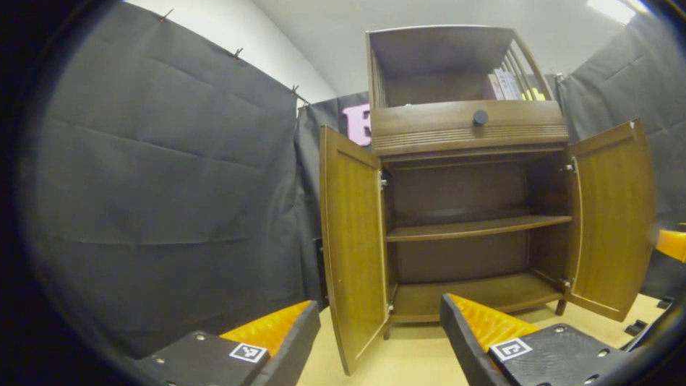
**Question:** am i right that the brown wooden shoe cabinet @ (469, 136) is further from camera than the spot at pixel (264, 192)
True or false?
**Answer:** False.

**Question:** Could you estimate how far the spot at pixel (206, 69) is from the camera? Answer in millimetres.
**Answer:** 848 mm.

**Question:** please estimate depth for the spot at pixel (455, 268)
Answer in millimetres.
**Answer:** 871 mm.

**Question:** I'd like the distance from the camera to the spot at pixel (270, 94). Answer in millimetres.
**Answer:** 1339 mm.

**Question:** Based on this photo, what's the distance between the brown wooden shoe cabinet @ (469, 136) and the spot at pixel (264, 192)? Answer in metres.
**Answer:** 1.048 m.

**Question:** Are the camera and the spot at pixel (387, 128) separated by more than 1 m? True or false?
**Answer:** False.

